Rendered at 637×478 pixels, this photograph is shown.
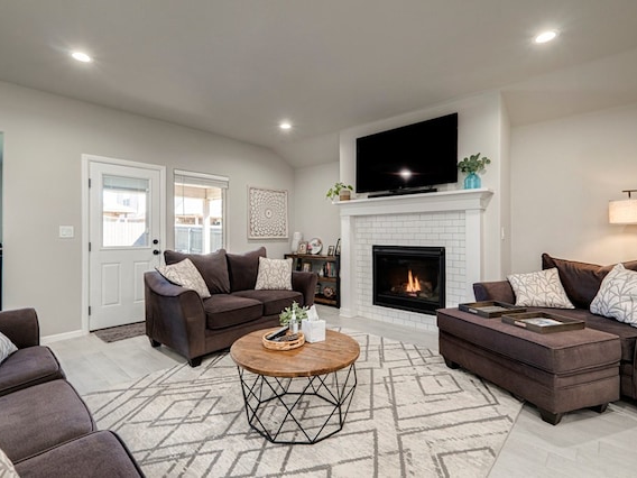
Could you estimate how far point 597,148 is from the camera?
139 inches

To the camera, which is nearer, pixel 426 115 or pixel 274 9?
pixel 274 9

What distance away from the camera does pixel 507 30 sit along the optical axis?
8.17 feet

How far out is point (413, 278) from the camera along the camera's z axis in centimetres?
423

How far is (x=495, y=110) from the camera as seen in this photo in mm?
3475

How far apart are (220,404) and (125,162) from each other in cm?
326

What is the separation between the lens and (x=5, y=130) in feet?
10.7

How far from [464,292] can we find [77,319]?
4.28 metres

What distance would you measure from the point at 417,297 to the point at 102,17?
12.9 feet

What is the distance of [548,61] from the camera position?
2.92m

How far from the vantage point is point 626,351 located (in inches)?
85.1

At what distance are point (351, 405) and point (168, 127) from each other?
4118mm

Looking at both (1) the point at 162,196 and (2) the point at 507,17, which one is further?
(1) the point at 162,196

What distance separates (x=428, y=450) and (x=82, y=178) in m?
4.19

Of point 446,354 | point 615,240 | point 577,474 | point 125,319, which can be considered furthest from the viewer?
point 125,319

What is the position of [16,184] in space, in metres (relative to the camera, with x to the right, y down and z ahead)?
(-3.01, -0.54, 3.32)

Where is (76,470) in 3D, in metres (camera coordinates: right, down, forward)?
(-0.68, 0.65, 0.94)

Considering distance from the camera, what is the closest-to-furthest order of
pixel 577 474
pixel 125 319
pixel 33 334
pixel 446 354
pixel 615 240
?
pixel 577 474, pixel 33 334, pixel 446 354, pixel 615 240, pixel 125 319

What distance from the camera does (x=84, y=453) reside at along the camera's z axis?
100 centimetres

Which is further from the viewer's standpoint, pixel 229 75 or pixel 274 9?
pixel 229 75

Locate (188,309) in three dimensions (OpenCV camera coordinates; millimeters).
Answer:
(-1082, 585, 2800)

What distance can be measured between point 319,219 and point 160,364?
3529 millimetres

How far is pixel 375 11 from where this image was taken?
227 centimetres
